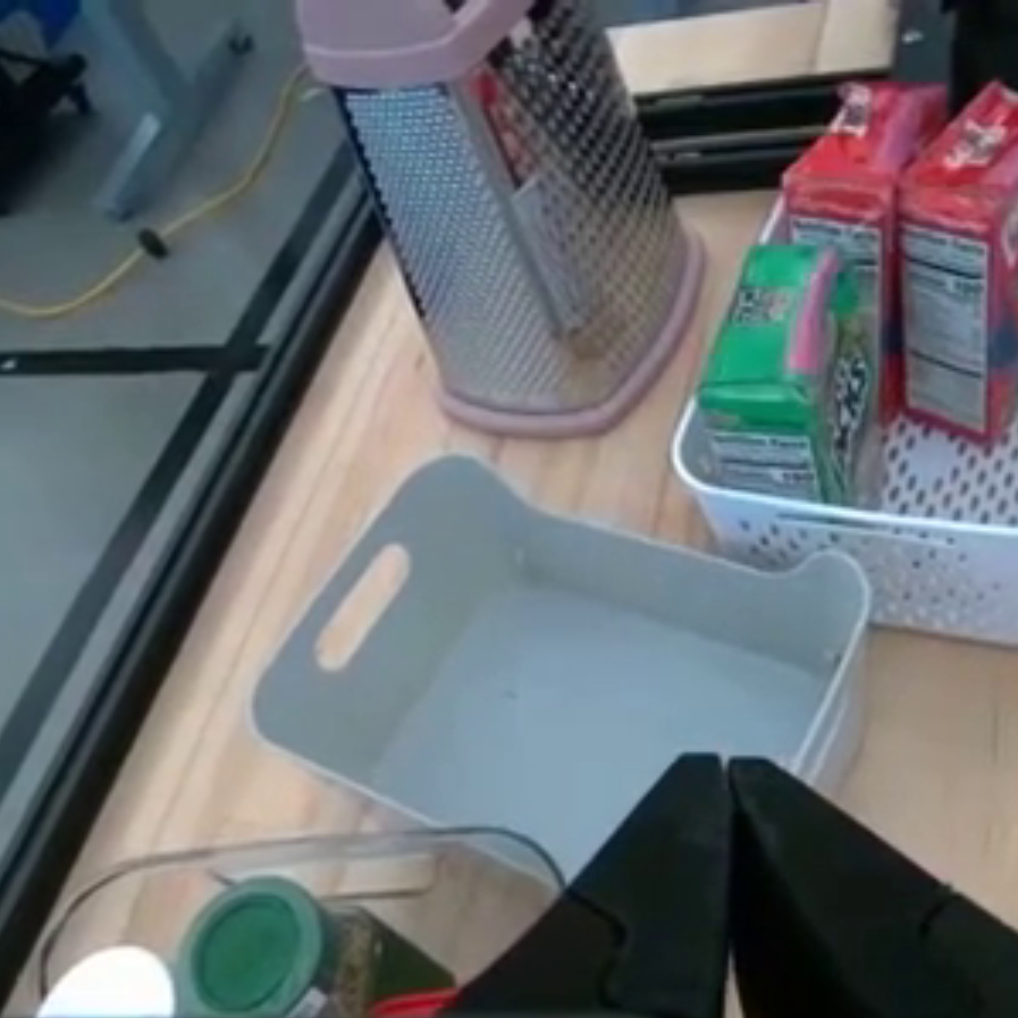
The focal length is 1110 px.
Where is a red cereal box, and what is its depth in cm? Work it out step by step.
Pixel: (995, 188)
Edge pixels: (975, 436), (1003, 90)
Size in pixels = sqrt((1003 - 975)^2 + (436 - 90)^2) = 347 px
True size: about 13.0 cm
Distance = focal length * true size / size in pixels = 1110 * 13.0 / 347 = 41.6 cm
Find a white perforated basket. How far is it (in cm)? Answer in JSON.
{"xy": [972, 539], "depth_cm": 35.7}
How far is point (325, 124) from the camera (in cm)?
256.2
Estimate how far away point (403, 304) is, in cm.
63.7
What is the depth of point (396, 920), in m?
0.421
